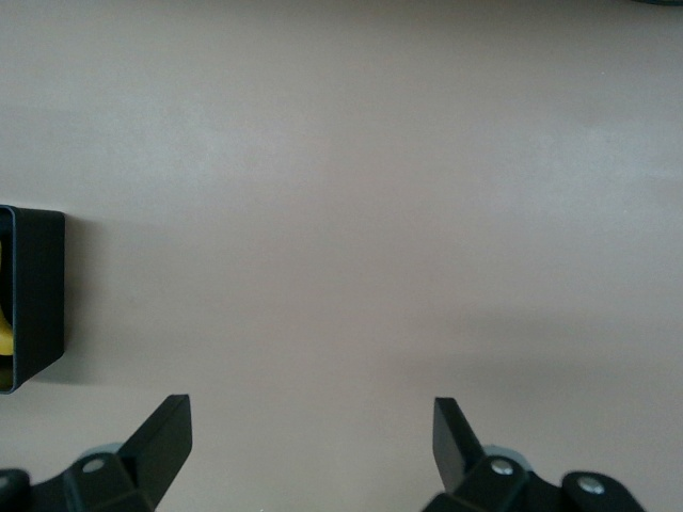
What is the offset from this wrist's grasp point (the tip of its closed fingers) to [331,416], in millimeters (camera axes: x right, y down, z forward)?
(-8, 178, 453)

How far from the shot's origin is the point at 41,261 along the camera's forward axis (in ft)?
1.745

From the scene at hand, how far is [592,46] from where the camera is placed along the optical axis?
55.8cm

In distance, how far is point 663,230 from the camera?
0.582m

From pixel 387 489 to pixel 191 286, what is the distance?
42.7cm

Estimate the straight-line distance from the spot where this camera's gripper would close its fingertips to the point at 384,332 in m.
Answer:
0.448

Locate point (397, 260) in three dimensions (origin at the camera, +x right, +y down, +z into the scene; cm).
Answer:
(7.6, 0.4, 59.3)

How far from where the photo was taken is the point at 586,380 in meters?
0.605

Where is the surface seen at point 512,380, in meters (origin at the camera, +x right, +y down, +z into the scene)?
(0.249, 0.181, 0.607)

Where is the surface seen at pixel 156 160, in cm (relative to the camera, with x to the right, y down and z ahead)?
(-26.7, -13.8, 58.4)

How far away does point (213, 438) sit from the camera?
62.4 cm

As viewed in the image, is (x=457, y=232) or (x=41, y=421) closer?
(x=457, y=232)

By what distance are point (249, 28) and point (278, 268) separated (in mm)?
334

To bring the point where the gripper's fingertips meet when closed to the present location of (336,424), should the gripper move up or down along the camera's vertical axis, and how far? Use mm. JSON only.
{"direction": "down", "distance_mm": 190}

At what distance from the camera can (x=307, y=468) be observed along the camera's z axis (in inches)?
24.66

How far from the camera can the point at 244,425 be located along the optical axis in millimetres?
621

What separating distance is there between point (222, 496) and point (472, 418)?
401 millimetres

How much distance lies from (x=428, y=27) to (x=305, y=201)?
0.291m

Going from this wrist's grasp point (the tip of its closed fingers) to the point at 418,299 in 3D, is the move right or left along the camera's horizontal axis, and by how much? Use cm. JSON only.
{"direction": "right", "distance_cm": 11.9}

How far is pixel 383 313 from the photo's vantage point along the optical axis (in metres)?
0.600

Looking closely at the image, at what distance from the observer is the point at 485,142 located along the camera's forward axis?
1.883 ft

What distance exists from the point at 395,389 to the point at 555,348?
242 millimetres

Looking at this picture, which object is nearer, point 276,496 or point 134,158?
point 134,158

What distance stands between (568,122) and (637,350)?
347mm

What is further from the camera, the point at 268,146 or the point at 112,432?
the point at 112,432
